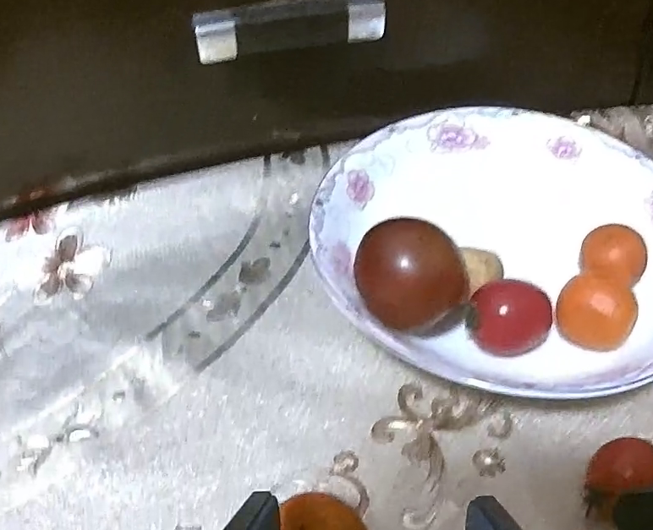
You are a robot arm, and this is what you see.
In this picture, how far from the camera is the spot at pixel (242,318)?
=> 10.6 in.
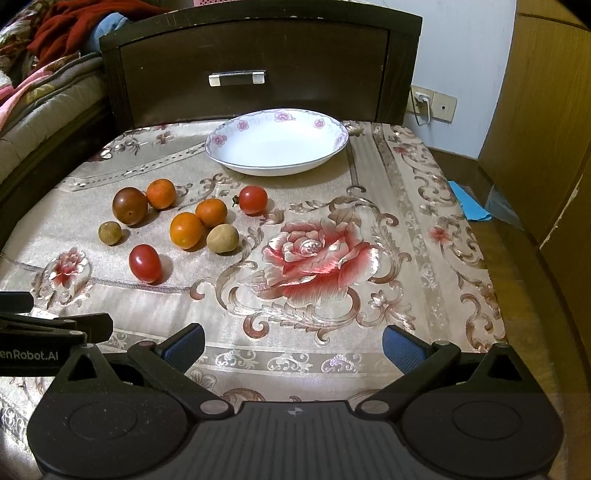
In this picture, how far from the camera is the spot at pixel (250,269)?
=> 8.8 in.
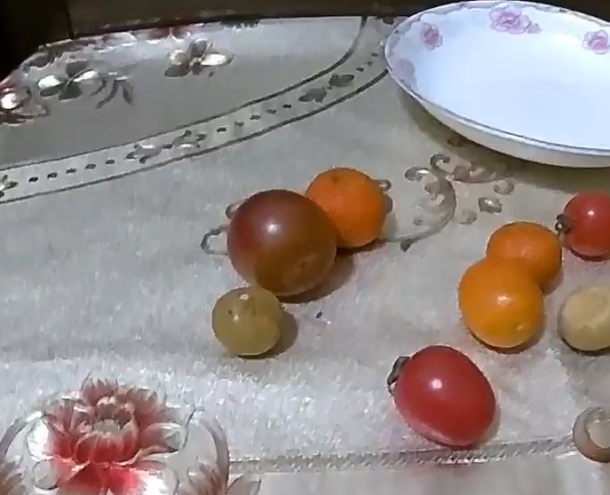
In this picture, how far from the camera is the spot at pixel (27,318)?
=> 9.9 in.
